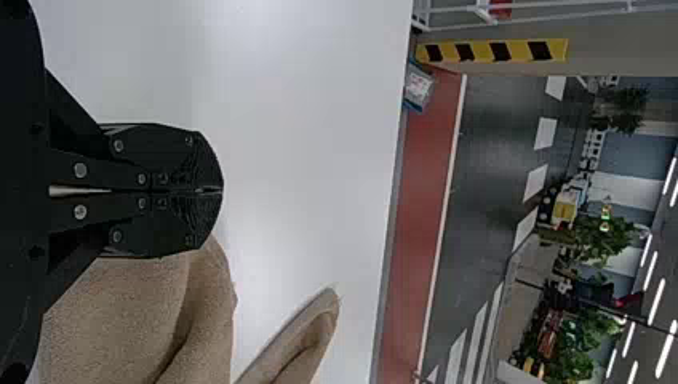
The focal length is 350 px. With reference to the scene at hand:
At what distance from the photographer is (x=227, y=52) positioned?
30.0 centimetres

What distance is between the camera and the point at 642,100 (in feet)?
36.607

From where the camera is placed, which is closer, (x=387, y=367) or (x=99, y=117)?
(x=99, y=117)

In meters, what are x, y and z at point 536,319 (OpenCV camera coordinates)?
(5.613, 3.665, 9.773)

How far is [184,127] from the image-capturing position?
0.284 meters

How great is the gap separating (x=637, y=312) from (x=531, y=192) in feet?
7.820

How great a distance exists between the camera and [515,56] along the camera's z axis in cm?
178.6

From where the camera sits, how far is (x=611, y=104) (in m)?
11.631

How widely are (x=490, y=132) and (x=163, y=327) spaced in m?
3.911

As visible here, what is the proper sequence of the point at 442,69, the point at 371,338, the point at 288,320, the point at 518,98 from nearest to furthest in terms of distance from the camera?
1. the point at 288,320
2. the point at 371,338
3. the point at 442,69
4. the point at 518,98

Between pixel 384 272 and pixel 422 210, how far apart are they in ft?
2.007

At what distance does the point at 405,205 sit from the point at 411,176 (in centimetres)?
20.7

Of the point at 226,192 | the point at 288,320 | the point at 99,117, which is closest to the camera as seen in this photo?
the point at 99,117

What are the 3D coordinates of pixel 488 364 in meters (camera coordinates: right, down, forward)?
(2.766, 3.217, 6.366)

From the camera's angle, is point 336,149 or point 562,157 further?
point 562,157

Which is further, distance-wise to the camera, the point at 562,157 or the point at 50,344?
the point at 562,157

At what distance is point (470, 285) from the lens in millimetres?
4364

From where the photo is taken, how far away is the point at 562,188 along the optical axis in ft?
27.417

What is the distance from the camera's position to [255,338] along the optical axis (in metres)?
0.397

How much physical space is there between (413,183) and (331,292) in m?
2.057

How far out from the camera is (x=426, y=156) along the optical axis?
100.28 inches

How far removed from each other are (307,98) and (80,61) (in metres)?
0.211

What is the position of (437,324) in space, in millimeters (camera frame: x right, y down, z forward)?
(1017, 1385, 3578)
